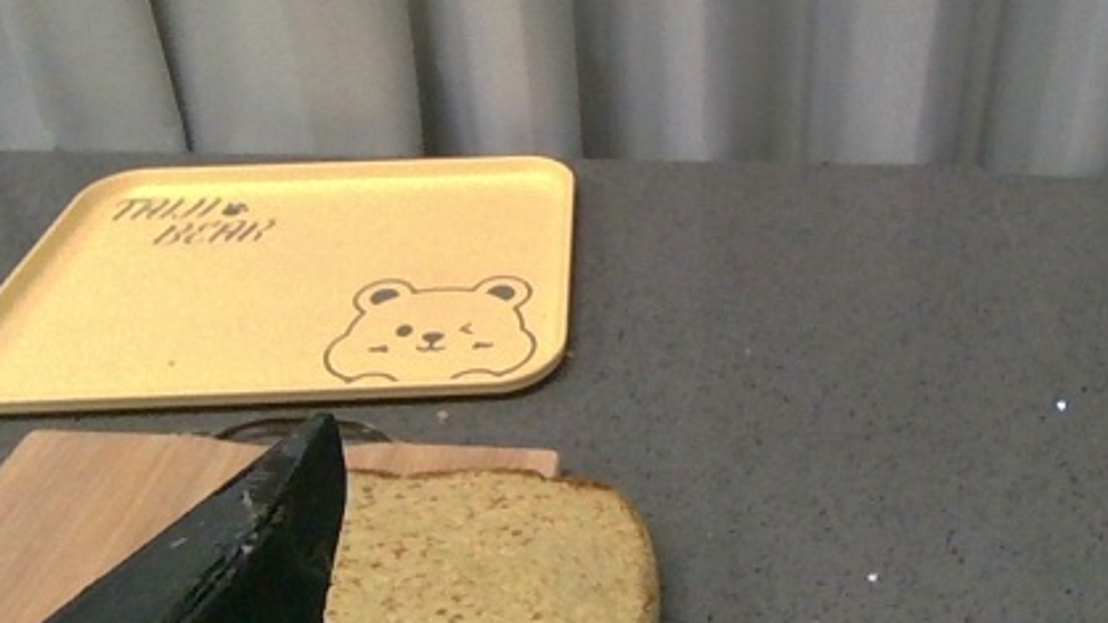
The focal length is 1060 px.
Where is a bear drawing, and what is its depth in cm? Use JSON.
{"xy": [443, 332], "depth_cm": 55.6}
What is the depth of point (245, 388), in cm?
52.0
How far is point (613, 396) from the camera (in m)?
0.513
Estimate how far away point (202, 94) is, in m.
0.728
